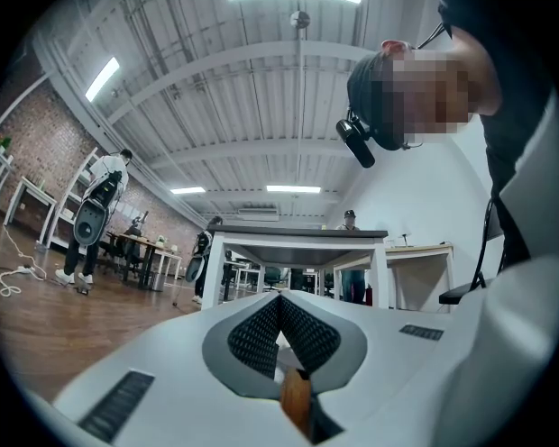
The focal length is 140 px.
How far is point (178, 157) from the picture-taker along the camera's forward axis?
247.4 cm

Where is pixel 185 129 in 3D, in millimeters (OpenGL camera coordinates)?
(-1877, 1870, -2068)

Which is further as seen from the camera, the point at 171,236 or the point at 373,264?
the point at 171,236

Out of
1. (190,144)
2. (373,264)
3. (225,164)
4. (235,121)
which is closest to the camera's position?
(373,264)

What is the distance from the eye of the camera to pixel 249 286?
5.67 metres

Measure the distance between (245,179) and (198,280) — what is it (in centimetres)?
270.5

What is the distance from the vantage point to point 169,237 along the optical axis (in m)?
3.87

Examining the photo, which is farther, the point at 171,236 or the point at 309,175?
the point at 171,236

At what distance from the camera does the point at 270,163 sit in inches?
118.17

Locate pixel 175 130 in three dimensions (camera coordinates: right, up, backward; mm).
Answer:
(-2126, 1897, -2047)

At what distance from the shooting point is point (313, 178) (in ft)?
11.10

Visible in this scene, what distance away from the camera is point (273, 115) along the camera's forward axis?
1.95 metres

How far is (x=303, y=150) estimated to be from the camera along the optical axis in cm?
227.9

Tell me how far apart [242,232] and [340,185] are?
11.815 feet

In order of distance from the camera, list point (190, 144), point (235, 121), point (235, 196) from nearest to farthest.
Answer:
point (235, 121), point (190, 144), point (235, 196)

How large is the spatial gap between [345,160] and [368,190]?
0.83 metres

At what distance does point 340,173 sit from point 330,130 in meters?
1.22

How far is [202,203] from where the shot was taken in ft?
14.73

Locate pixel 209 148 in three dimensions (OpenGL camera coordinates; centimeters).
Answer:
(-144.9, 155.9, -243.8)

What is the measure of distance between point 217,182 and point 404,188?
4.24 meters

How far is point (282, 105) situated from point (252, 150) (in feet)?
3.12

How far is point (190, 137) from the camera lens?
7.426 ft
